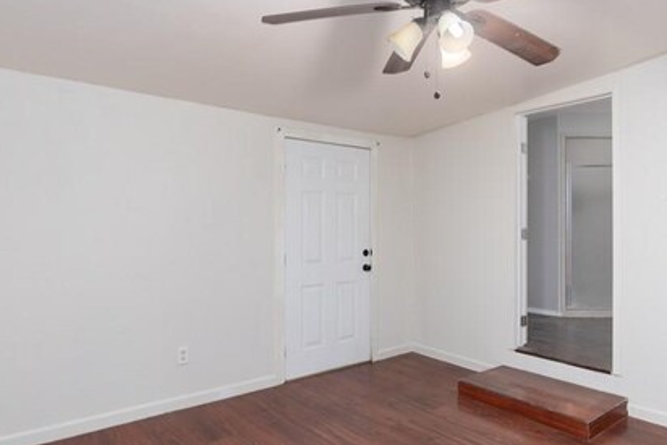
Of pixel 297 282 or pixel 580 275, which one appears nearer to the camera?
pixel 297 282

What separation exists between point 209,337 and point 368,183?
1950 millimetres

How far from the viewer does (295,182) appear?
3933 millimetres

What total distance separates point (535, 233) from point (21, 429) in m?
5.20

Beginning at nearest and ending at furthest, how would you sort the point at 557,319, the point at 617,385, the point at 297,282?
the point at 617,385 → the point at 297,282 → the point at 557,319

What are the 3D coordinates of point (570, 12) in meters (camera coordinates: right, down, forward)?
(1.18, -1.05, 2.18)

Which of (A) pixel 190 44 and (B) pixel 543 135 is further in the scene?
(B) pixel 543 135

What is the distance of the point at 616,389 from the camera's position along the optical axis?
119 inches

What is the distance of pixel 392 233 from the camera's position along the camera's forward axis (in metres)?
4.56

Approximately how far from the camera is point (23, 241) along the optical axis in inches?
113

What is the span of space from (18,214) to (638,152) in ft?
12.7

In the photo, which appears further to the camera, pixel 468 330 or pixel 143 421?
pixel 468 330

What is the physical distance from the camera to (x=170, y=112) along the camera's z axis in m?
3.34

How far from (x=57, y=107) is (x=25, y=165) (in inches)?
15.7

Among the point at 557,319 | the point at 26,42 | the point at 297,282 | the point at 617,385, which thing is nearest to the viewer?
the point at 26,42

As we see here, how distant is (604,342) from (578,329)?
1.85 feet

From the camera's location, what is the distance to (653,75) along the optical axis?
2815mm

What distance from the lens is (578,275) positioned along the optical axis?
17.6 feet

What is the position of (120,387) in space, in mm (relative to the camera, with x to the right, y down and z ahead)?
(-1377, 1079, 3170)

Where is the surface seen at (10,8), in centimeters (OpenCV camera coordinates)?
(-142, -95, 215)

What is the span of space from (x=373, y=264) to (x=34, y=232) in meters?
2.66

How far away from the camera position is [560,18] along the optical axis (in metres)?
2.25

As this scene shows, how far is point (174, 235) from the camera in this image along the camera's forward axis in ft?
11.0
